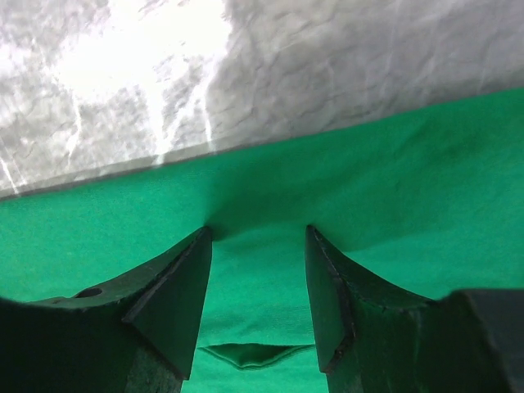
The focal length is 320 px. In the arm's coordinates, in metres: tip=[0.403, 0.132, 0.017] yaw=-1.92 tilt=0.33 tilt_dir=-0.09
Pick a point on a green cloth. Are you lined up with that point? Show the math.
Green cloth: pixel (415, 191)
Where the gripper would land: (257, 234)
Error right in the picture ≈ 0.065 m
Error up in the picture ≈ 0.026 m
Picture right, in the arm's axes = (cos(yaw), sin(yaw)) = (cos(-1.92), sin(-1.92)) = (-0.342, -0.940)
Picture up, in the arm's axes = (-sin(yaw), cos(yaw)) = (0.940, -0.342)
Move = error right · picture right + error up · picture up = 0.065 · (-0.342, -0.940) + 0.026 · (0.940, -0.342) = (0.002, -0.070) m
Target = tip + move = (0.403, 0.132) + (0.002, -0.070) = (0.405, 0.062) m
Length of the move = √(0.002² + (-0.070)²) = 0.070 m
Lined up (within 0.02 m)? 0.070 ≥ 0.02, so no
